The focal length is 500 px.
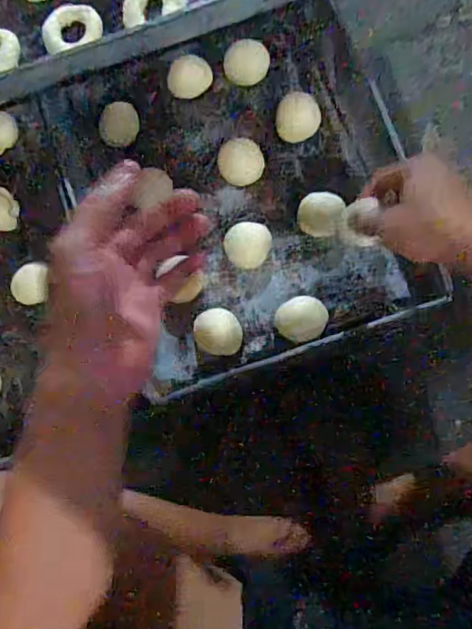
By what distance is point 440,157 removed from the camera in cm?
62.2

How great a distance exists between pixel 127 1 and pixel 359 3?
0.943ft

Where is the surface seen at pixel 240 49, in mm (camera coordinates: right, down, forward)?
(3, -339, 698)

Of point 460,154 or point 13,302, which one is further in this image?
point 13,302

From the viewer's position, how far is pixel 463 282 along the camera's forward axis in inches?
21.38

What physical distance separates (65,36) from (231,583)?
2.224 ft

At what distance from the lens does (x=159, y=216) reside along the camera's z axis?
0.690m

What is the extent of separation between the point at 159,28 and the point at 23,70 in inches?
7.55

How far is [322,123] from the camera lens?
691mm

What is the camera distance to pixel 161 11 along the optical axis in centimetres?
68.1

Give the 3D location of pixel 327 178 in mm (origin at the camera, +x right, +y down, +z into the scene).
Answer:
(116, -172, 682)

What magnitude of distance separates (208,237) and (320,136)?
0.195 metres

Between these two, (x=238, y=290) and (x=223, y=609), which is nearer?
(x=223, y=609)

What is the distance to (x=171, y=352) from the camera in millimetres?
626

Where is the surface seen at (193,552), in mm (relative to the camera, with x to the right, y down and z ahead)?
(-34, 192, 385)

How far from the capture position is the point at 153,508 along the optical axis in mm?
413

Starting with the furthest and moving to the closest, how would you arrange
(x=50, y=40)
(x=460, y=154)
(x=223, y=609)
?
(x=50, y=40), (x=460, y=154), (x=223, y=609)

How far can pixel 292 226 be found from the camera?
66.5cm

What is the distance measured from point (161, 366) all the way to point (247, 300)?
137 millimetres

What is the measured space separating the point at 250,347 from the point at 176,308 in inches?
4.29

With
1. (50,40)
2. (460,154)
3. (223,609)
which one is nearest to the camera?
(223,609)

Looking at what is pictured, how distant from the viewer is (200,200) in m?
0.695
